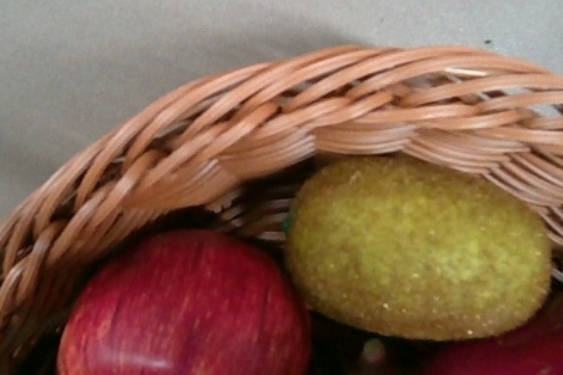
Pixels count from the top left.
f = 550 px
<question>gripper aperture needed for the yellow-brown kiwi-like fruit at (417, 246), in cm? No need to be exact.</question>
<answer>4 cm</answer>
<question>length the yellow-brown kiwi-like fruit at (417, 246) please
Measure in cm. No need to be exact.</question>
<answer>7 cm</answer>
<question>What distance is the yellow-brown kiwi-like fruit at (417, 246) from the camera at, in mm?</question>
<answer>127 mm</answer>
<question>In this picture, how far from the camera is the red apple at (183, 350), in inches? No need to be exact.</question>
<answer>5 in</answer>
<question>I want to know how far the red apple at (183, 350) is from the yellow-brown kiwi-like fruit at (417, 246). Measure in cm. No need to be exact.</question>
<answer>6 cm</answer>
